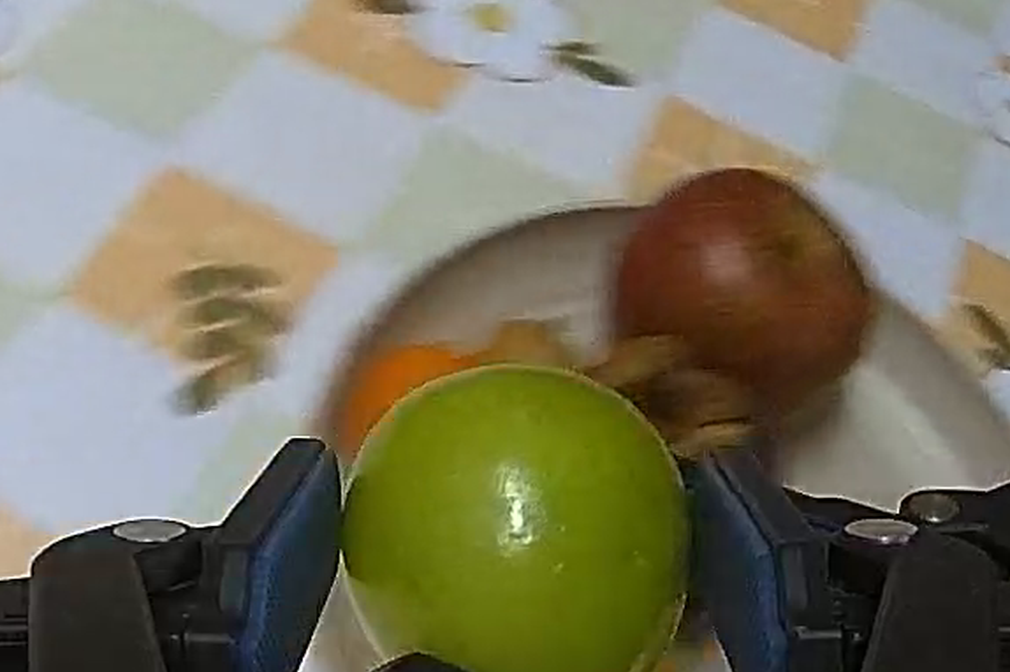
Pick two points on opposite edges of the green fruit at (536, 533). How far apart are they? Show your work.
Physical size ≈ 3.9 cm
Edges: (355, 471), (685, 584)
Size in the image = √((685 - 355)² + (584 - 471)²) = 349 px
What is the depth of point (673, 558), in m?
0.142
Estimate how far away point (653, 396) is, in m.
0.255
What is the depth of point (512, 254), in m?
0.319
